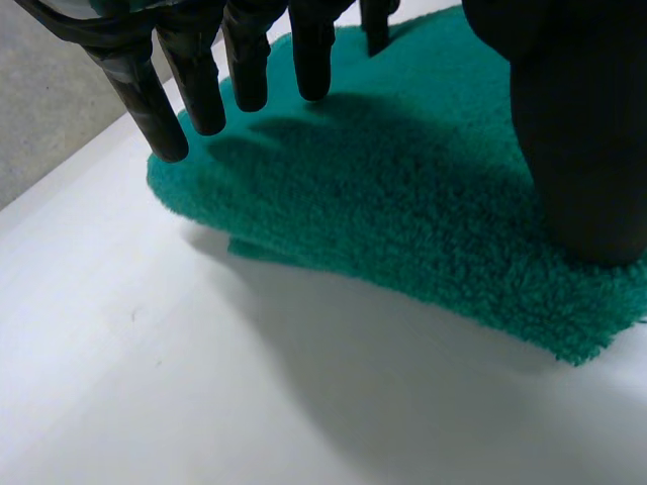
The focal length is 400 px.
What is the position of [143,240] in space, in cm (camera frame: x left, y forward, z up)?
(12.7, 27.7, 0.3)

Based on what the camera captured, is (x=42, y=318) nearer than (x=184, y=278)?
No

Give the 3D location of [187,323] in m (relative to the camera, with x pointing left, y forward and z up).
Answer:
(0.068, 0.198, -0.039)

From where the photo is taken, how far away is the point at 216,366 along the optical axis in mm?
174

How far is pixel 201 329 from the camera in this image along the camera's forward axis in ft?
0.627

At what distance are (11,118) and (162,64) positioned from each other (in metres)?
0.232

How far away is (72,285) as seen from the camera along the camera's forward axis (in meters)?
0.281

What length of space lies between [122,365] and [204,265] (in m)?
0.065

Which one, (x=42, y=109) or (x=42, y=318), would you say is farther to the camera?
(x=42, y=109)

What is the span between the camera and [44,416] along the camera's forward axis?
19.7 centimetres

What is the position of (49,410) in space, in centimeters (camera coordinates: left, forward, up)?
(13.9, 19.9, -8.4)

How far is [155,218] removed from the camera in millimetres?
292

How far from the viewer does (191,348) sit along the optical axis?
0.186m

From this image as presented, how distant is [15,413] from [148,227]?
134mm

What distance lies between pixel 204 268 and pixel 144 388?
0.069 m

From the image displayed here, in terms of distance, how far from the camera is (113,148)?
502 mm

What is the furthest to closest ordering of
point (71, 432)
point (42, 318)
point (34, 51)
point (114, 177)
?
1. point (34, 51)
2. point (114, 177)
3. point (42, 318)
4. point (71, 432)

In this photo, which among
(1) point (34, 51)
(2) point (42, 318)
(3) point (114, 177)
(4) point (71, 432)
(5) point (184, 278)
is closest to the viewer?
(4) point (71, 432)

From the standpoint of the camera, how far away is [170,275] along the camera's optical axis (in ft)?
0.762

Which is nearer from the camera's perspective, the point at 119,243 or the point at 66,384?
the point at 66,384

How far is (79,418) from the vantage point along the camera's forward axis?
0.608ft

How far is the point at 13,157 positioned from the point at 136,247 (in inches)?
18.22

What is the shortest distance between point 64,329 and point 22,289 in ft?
0.366
